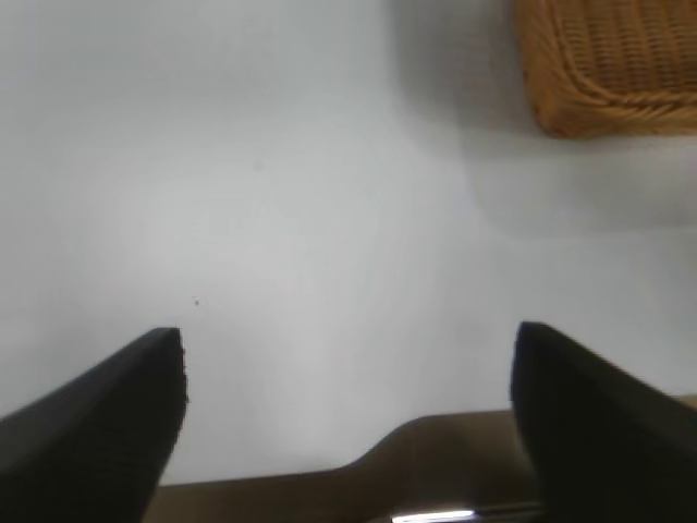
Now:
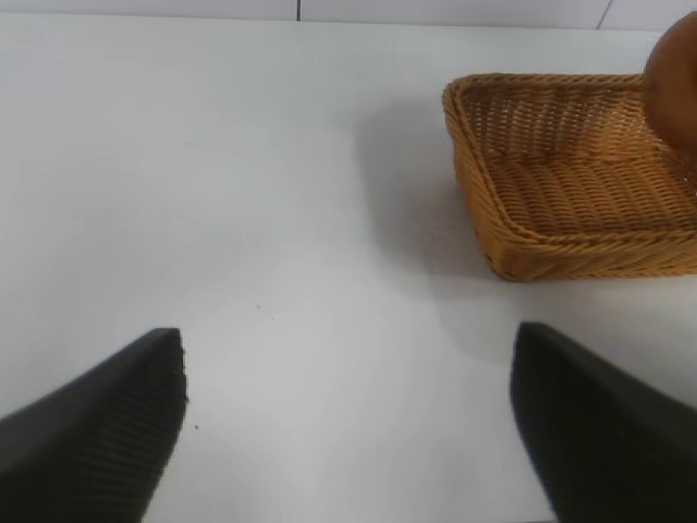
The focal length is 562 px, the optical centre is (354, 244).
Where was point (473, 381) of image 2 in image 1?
[502, 257]
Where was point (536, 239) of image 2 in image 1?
[606, 99]
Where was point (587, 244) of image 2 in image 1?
[669, 107]
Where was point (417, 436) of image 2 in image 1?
[436, 316]
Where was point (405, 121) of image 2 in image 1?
out of view
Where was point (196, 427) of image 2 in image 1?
[195, 301]
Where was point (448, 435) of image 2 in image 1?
[469, 315]
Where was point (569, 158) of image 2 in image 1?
out of view
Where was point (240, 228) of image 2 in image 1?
[235, 60]
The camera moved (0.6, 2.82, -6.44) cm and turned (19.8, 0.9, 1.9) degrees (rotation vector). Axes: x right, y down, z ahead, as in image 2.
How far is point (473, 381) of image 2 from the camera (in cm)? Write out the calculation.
Match in image 1: (502, 257)
Lens distortion: small
With the camera's turn undone = (502, 257) rotated by (-19.8, -0.9, -1.9) degrees = (506, 455)
Disparity in y = 455 - 381 = 74 px
Pixels from centre = 455 - 244 = 211 px
Depth = (focal length * move down - pixels from centre * move ahead) / disparity = (562 * 2.82 - 211 * (-6.44)) / 74 = (1584.84 - (-1358.84)) / 74 = 2943.68 / 74 = 39.8 cm
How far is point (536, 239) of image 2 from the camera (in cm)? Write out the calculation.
Match in image 1: (606, 99)
Lens distortion: small
With the camera's turn undone = (606, 99) rotated by (-19.8, -0.9, -1.9) degrees = (587, 289)
Disparity in x = 587 - 536 = 51 px
Pixels from centre = 587 - 354 = 233 px
Depth = (focal length * move right - pixels from centre * move ahead) / disparity = (562 * 0.6 - 233 * (-6.44)) / 51 = (337.2 - (-1500.52)) / 51 = 1837.72 / 51 = 36.0 cm
